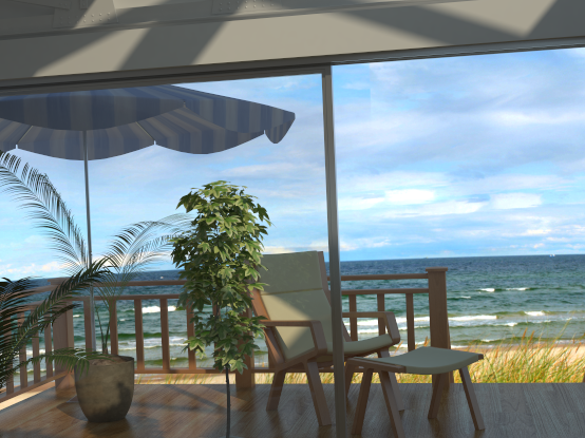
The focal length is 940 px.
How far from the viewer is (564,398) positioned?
19.5ft

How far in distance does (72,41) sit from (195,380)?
1.84 m

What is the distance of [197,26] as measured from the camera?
462cm

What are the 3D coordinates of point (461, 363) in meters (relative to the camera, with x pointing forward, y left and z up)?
(5.11, -0.92, -0.79)

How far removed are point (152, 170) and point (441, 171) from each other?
6655 mm

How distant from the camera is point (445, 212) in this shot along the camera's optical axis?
11.0 meters

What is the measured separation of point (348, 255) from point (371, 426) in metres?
5.73

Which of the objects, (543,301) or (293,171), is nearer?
(293,171)

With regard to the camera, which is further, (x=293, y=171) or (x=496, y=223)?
(x=496, y=223)

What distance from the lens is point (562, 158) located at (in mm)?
10728

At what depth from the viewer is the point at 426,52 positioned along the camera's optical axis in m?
4.46

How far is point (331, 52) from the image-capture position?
450 cm

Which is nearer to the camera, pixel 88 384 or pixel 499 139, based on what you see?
pixel 88 384

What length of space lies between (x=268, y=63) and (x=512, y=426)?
243 centimetres

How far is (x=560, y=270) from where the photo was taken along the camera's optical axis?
1075 centimetres

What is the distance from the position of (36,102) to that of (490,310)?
7.23 meters

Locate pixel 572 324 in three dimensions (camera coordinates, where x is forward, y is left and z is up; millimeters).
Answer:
(10735, -3199, -1206)

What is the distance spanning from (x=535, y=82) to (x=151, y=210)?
7.09m

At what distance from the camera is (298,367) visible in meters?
4.68

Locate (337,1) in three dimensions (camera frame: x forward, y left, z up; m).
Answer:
(4.54, -0.22, 1.05)

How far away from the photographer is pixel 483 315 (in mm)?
10948
